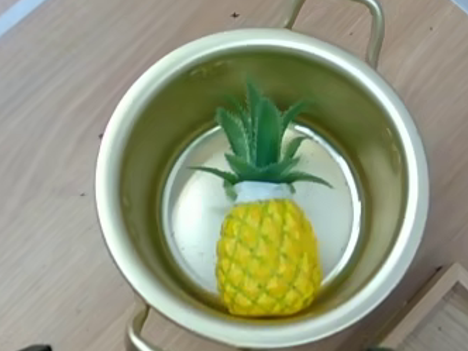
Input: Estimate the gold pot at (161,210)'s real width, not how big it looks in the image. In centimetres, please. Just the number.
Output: 16.3
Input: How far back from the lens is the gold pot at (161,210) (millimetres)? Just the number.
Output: 326
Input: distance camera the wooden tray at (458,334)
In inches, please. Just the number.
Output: 12.5
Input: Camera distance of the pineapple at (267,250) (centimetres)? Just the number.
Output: 27.7
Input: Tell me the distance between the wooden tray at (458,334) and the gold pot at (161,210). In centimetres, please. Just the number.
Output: 19.0
